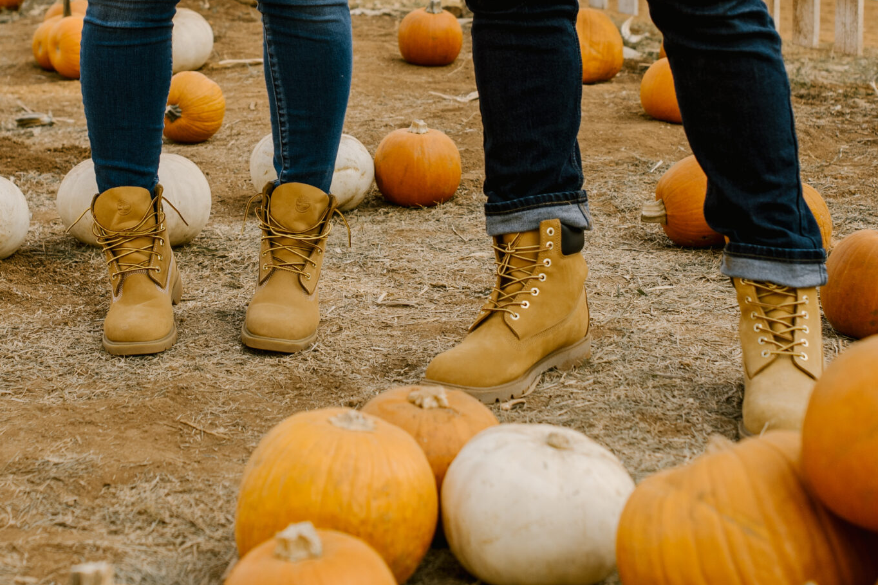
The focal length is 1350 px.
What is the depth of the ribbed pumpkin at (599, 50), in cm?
528.5
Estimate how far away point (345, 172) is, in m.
3.707
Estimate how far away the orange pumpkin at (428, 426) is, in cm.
188.8
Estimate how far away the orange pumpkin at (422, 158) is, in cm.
378.1
